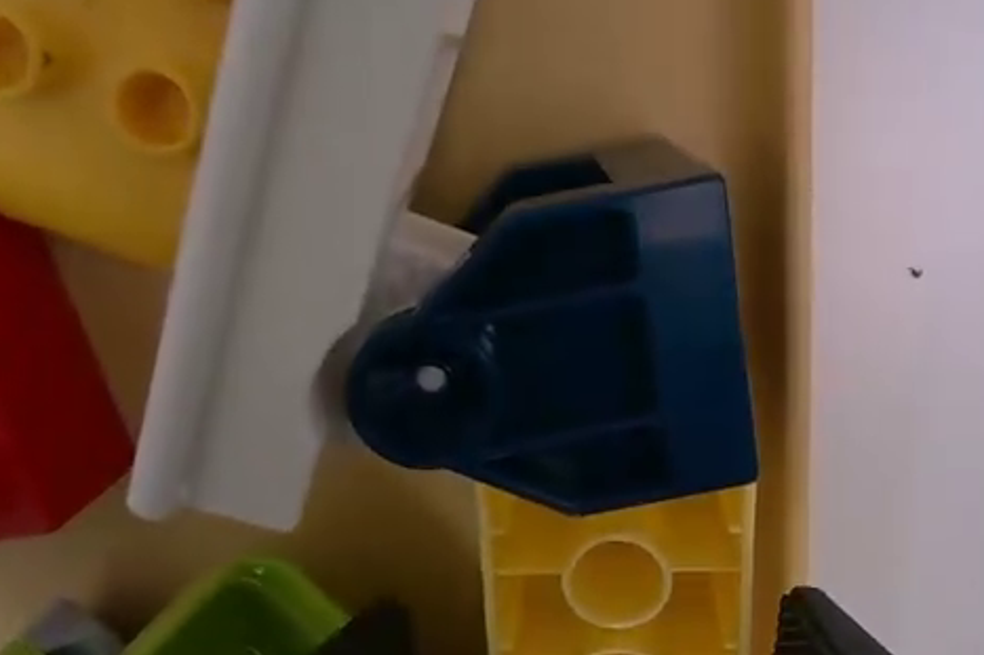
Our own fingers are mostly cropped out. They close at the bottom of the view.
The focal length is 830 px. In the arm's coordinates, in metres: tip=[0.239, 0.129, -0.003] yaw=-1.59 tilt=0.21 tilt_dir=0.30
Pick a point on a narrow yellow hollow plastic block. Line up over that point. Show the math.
Narrow yellow hollow plastic block: pixel (620, 641)
Spot straight below the gripper: (600, 615)
Error right in the image ~ 0.002 m
Error up in the image ~ -0.005 m
Image right, in the arm's axes = (cos(yaw), sin(yaw)) = (cos(-1.59), sin(-1.59)) = (-0.019, -1.000)
Image up, in the arm's axes = (-sin(yaw), cos(yaw)) = (1.000, -0.019)
Move = error right * image right + error up * image up = 0.002 * (-0.019, -1.000) + (-0.005) * (1.000, -0.019) = (-0.005, -0.002) m
Target = tip + move = (0.239, 0.129) + (-0.005, -0.002) = (0.234, 0.127) m
Length of the move = sqrt((-0.005)**2 + (-0.002)**2) = 0.005 m
Lined up to begin with (within 0.02 m)? 0.005 < 0.02, so yes
